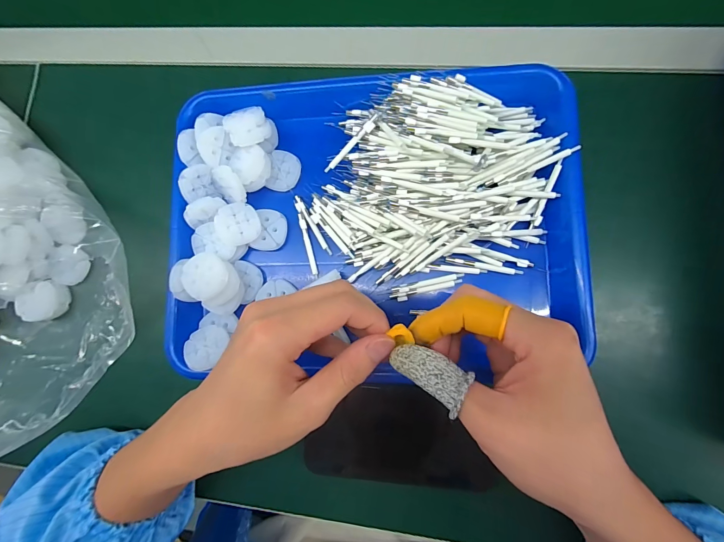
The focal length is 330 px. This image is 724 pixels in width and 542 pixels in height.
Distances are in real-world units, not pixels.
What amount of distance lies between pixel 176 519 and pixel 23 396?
19.0cm

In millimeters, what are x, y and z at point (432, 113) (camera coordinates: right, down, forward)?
(53, -118, 252)

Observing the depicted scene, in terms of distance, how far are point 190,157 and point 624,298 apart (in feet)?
1.21

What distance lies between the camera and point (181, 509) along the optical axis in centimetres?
26.2

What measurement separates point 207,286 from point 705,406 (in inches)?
16.09

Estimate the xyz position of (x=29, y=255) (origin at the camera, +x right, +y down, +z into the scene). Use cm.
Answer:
(-28.6, -1.3, 28.8)

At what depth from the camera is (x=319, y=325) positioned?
0.17m

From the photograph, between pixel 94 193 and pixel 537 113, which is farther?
pixel 94 193

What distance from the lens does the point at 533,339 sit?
165 millimetres

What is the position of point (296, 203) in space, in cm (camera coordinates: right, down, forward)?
(-5.7, -5.8, 28.7)

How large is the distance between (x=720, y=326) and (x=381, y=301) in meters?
0.27

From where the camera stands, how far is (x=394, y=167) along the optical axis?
256 mm

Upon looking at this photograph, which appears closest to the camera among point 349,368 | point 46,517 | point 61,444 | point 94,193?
point 349,368

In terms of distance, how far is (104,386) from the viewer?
0.30 m

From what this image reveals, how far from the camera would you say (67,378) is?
0.995ft

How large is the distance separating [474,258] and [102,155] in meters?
0.37

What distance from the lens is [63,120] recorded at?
1.099ft

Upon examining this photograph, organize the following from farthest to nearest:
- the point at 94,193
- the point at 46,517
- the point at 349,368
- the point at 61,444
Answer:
the point at 94,193 > the point at 61,444 > the point at 46,517 > the point at 349,368

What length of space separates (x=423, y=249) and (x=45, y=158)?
367 mm

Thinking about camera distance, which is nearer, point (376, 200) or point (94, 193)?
point (376, 200)

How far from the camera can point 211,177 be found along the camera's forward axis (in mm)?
283

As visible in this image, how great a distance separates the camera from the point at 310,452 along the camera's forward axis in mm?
456

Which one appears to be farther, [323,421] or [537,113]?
[537,113]
